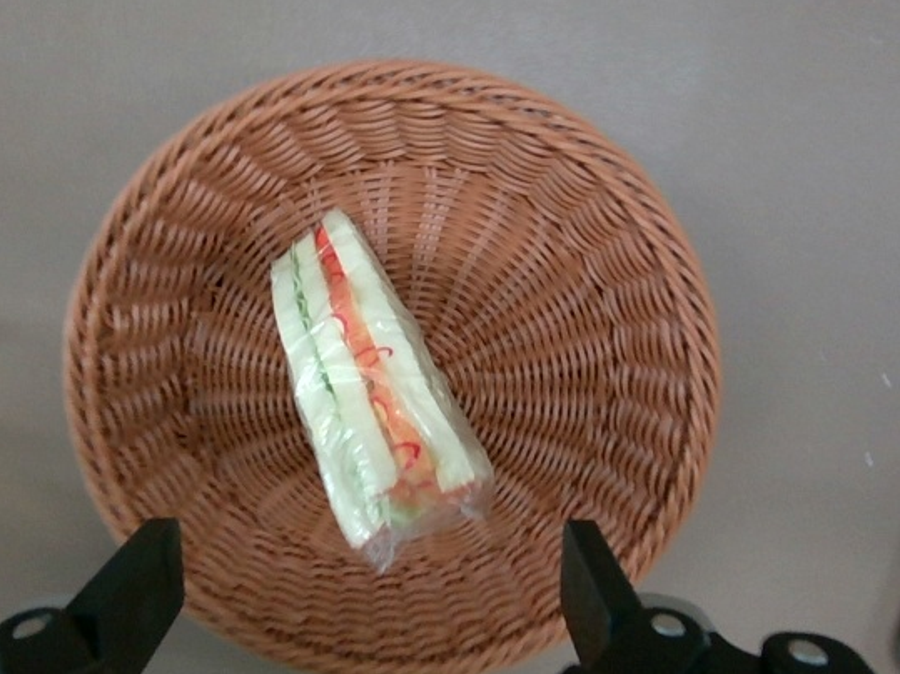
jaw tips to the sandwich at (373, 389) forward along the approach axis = 0.079 metres
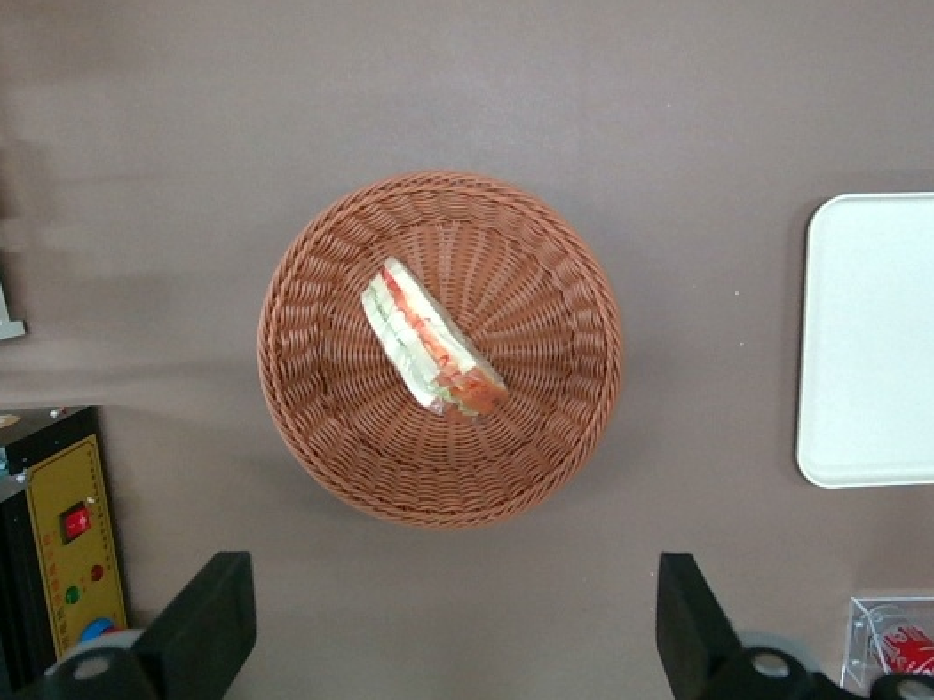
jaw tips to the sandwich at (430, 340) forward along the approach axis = 0.343 metres
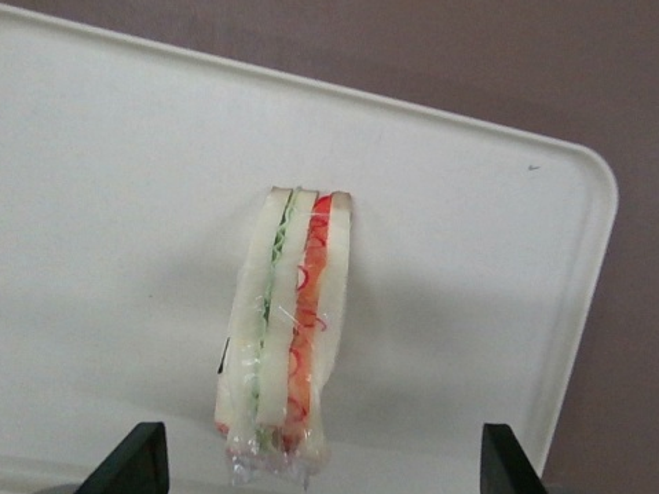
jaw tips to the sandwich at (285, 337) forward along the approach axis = 0.071 metres
